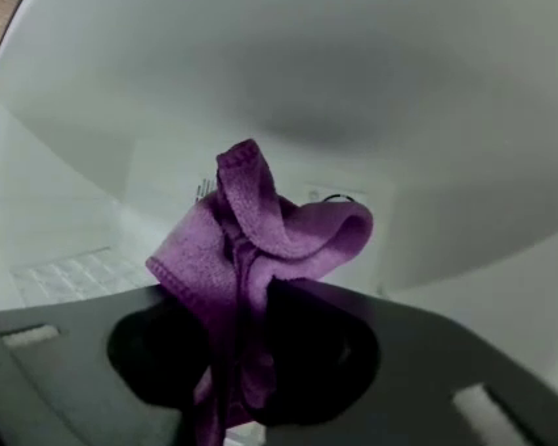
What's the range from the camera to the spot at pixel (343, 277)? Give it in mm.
177
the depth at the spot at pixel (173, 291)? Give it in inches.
2.7
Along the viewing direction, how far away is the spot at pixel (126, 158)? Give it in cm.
21.0
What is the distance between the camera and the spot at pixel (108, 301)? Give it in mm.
53
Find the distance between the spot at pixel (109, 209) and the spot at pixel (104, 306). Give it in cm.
25.8
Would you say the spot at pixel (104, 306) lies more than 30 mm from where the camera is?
yes
